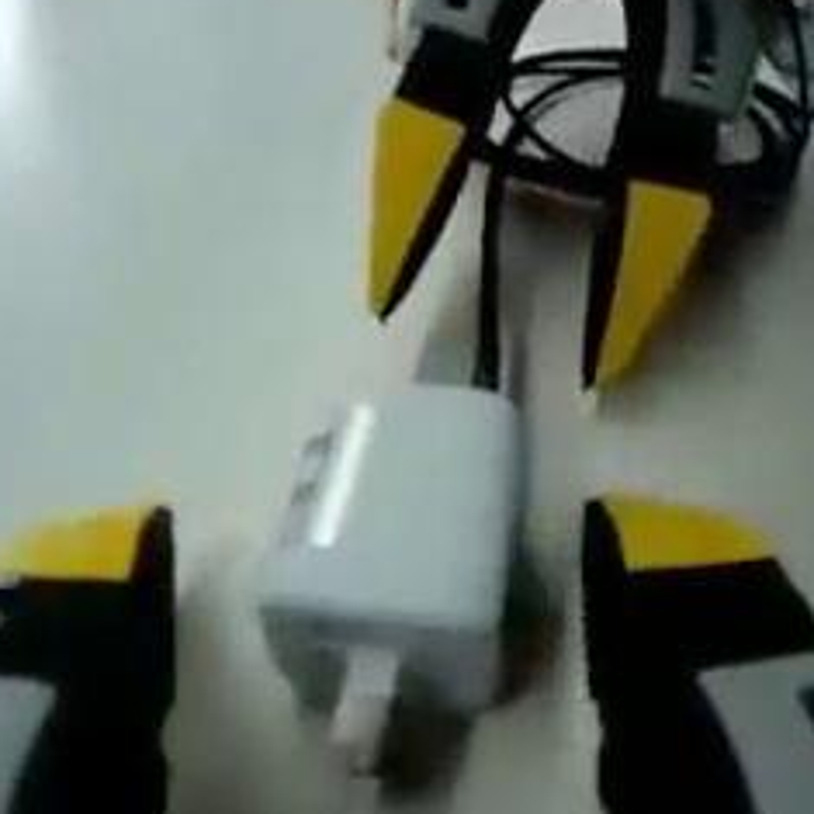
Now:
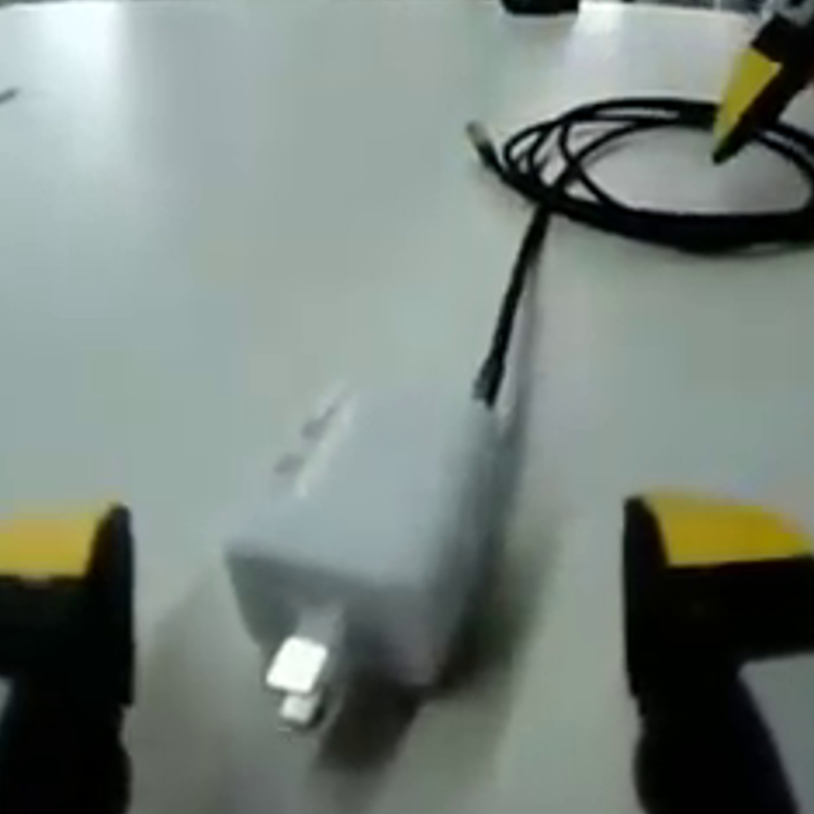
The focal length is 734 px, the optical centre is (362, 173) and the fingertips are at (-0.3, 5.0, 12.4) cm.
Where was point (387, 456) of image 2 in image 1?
[412, 482]
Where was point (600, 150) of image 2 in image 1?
[544, 105]
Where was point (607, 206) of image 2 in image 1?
[562, 163]
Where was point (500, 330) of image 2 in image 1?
[484, 309]
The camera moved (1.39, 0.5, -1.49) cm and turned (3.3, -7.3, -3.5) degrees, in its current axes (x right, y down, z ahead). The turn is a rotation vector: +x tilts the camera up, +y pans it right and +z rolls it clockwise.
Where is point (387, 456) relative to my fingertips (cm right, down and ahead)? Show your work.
Match in image 1: (412, 482)
Lens distortion: large, but it has little effect on this depth
Without the rotation = (412, 482) rotated by (-3.3, 7.3, 3.5) degrees = (489, 544)
Shift in x = 489 - 387 = 102 px
Pixels from centre = 489 - 362 = 127 px
Depth = (focal length × move right - pixels from centre × move ahead) / shift = (734 × 1.39 - 127 × (-1.49)) / 102 = (1020.26 - (-189.23)) / 102 = 1209.49 / 102 = 11.9 cm
Right of the camera ≈ 0.4 cm
Down from the camera ≈ 4.8 cm
From the fingertips = (right, down, depth) - fingertips = (0.4, 4.8, 11.9) - (-0.3, 5.0, 12.4) = (0.7, -0.2, -0.5) cm
Between the fingers? yes
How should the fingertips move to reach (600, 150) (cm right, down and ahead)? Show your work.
Match in image 1: (544, 105)
Lens distortion: too large to triangulate
Depth ≈ 34.0 cm
Right of the camera ≈ 11.5 cm
Down from the camera ≈ -1.1 cm
From the fingertips = (right, down, depth) - fingertips = (11.5, -1.1, 34.0) - (-0.3, 5.0, 12.4) = (11.8, -6.1, 21.6) cm
Between the fingers? no
